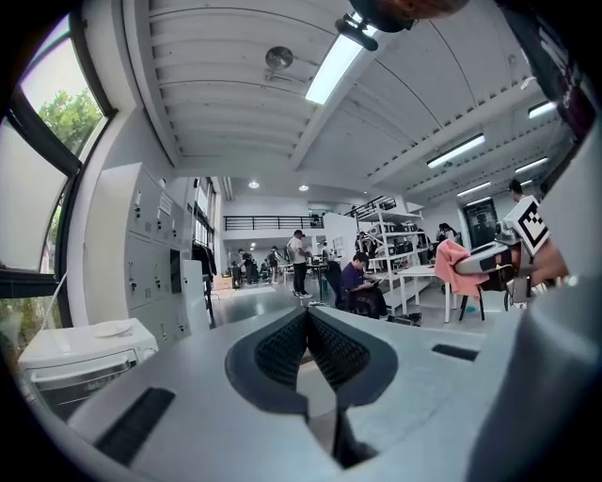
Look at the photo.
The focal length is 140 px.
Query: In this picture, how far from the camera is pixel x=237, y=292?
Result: Approximately 4058 mm.
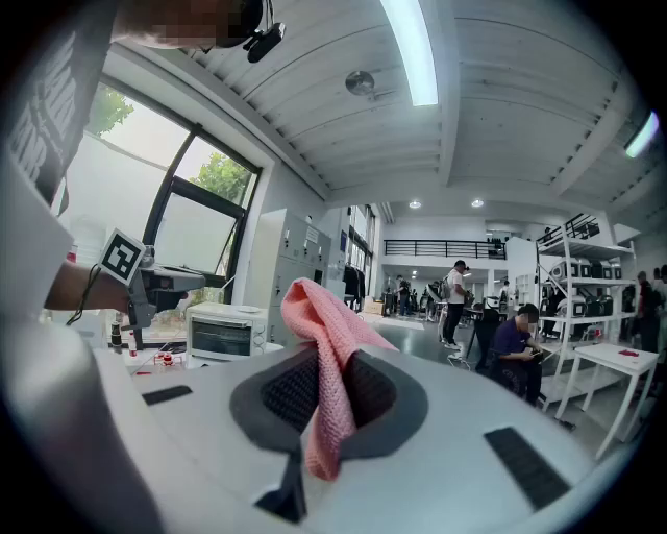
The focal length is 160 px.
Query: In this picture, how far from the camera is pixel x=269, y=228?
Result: Approximately 1422 mm.
